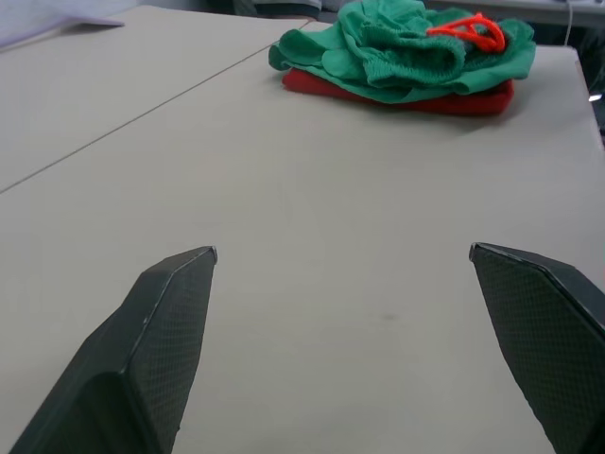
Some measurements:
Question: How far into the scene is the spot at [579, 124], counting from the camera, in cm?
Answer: Its depth is about 34.4 cm.

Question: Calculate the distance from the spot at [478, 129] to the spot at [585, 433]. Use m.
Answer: approx 0.318 m

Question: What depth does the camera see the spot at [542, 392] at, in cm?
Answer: Depth: 7.1 cm.

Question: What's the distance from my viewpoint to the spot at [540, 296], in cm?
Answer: 7.1 cm from the camera.

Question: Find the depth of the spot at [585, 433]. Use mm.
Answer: The depth is 61 mm.

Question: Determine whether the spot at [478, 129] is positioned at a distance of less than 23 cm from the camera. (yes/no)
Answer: no

